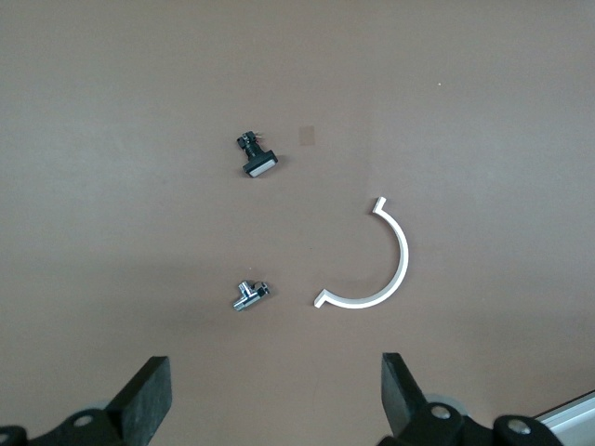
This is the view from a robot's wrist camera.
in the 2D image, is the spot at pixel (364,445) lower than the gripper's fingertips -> yes
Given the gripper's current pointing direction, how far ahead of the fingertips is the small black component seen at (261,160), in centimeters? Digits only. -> 37.8
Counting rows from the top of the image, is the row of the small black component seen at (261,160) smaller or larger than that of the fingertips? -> smaller
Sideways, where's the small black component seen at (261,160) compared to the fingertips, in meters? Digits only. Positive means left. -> 0.047
